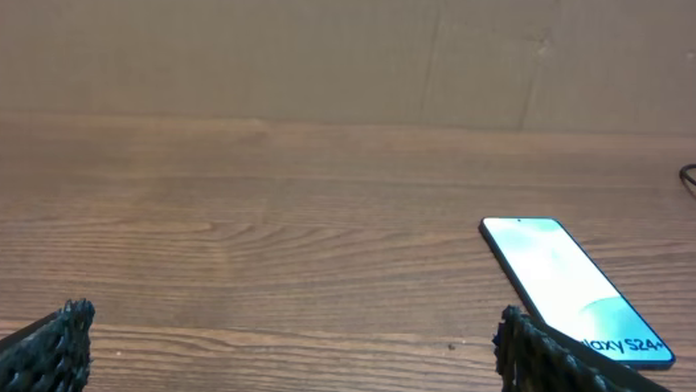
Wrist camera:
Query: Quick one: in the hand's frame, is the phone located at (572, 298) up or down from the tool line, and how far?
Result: down 15.0 cm
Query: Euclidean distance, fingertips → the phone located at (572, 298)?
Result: 31.3 cm
